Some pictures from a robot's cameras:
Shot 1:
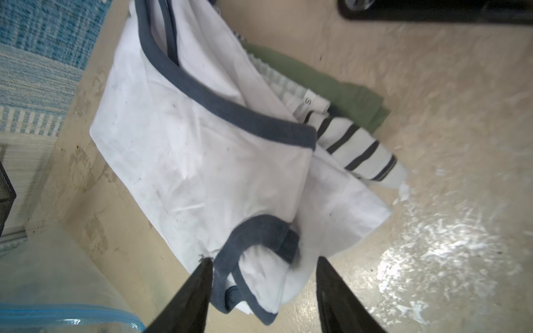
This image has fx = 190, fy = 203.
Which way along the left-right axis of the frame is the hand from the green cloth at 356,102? Left.
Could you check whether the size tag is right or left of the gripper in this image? Right.
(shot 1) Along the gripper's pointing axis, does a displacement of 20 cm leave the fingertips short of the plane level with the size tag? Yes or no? No.
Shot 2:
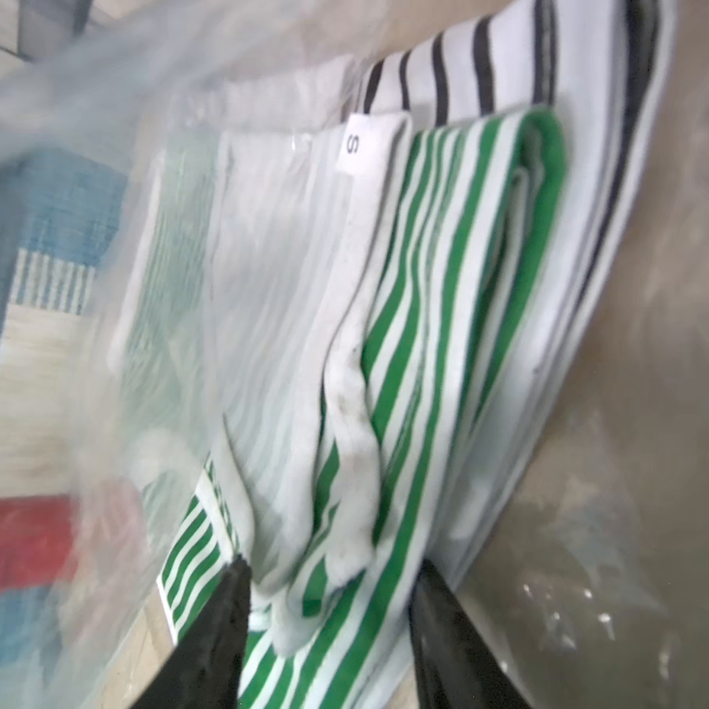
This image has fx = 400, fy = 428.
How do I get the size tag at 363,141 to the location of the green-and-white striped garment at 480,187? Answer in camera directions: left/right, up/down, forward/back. Right by 2.4 cm, down by 2.4 cm and back by 2.8 cm.
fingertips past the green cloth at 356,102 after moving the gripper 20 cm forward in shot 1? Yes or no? Yes.
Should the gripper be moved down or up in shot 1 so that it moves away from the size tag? Down.
